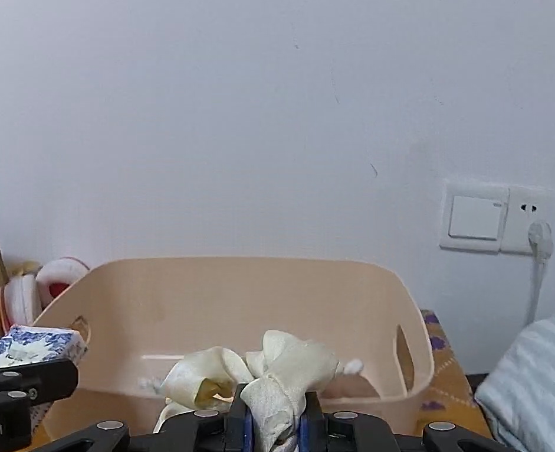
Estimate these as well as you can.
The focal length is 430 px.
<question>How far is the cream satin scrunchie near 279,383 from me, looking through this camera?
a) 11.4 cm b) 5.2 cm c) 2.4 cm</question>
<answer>a)</answer>
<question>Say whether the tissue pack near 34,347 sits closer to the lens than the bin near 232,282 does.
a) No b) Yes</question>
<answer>b)</answer>
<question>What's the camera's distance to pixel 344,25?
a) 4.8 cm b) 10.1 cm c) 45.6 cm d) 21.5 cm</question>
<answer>c)</answer>
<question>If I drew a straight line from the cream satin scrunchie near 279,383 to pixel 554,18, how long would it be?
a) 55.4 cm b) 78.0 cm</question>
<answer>a)</answer>
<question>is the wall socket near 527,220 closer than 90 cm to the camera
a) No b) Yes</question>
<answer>b)</answer>
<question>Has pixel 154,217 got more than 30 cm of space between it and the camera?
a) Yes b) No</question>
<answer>a)</answer>
